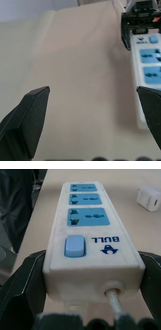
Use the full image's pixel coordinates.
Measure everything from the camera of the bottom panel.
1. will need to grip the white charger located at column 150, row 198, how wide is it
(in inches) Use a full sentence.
A gripper closing on the white charger located at column 150, row 198 needs an opening of about 1.9 in.
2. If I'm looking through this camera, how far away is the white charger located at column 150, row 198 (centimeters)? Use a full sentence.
Relative to the camera, the white charger located at column 150, row 198 sits at a depth of 28.2 cm.
